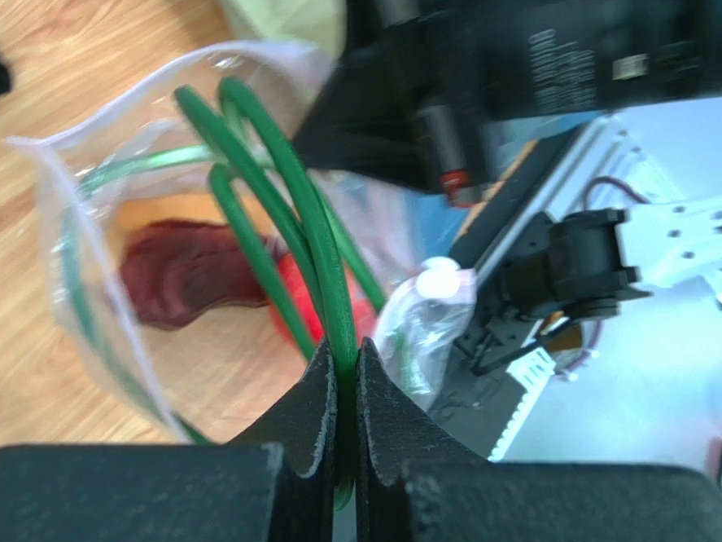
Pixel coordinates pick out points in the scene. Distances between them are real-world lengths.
distance from pixel (179, 381) to pixel (475, 152)?
=> Approx. 30.3 cm
Does pixel (475, 152) appear deeper in the image than pixel (661, 292)?
=> Nope
distance from camera to pixel (494, 359)?
=> Approx. 51.5 cm
